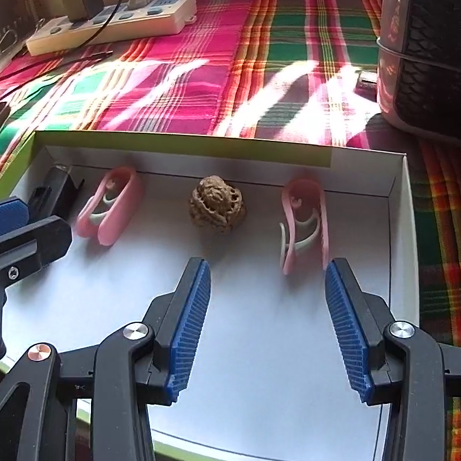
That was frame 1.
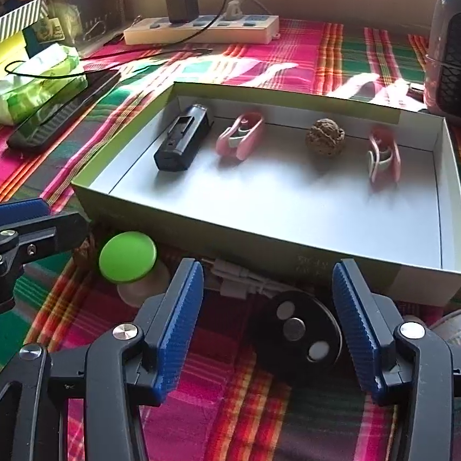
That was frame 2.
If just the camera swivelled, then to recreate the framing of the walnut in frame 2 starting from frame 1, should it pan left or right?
Left
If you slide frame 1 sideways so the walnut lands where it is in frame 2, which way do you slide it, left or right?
Right
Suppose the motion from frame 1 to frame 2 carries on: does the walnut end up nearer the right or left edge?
Right
